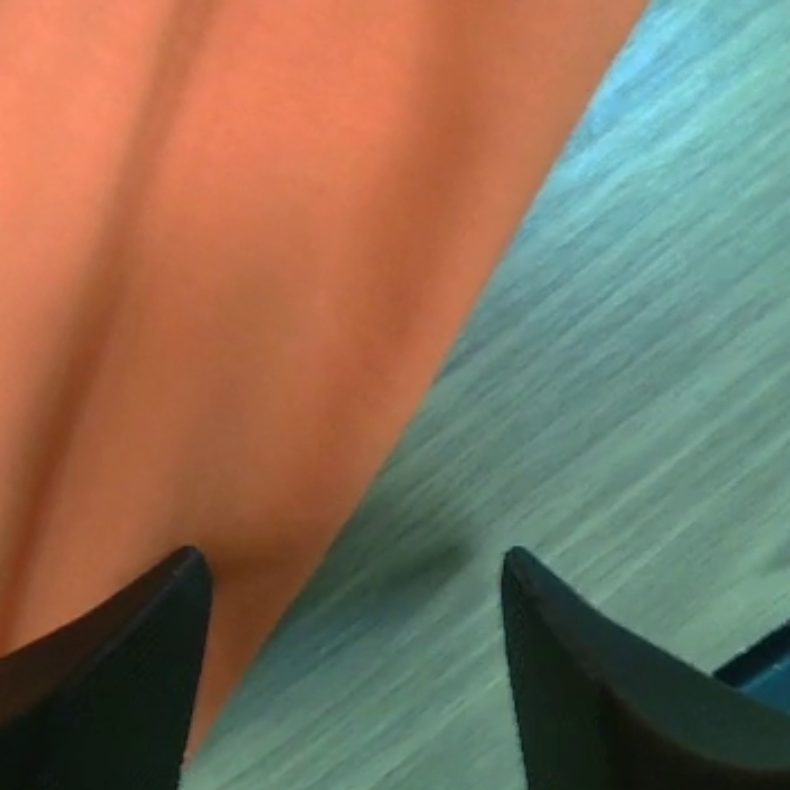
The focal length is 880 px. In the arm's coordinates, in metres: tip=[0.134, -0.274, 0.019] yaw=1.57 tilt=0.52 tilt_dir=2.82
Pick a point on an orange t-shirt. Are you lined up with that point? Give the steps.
Orange t-shirt: at (90, 229)
Going straight down, the gripper lands at: (342, 544)
Gap right in the picture ≈ -0.036 m
Gap up in the picture ≈ 0.057 m
Picture right, in the arm's axes = (cos(yaw), sin(yaw)) = (cos(1.57), sin(1.57)) = (0.001, 1.000)
Picture up, in the arm's axes = (-sin(yaw), cos(yaw)) = (-1.000, 0.001)
Move = gap right × picture right + gap up × picture up = -0.036 × (0.001, 1.000) + 0.057 × (-1.000, 0.001) = (-0.057, -0.036) m
Goal = tip + move = (0.134, -0.274) + (-0.057, -0.036) = (0.077, -0.310) m
Length of the move = √((-0.057)² + (-0.036)²) = 0.067 m
Lined up (within 0.02 m)? 0.067 ≥ 0.02, so no
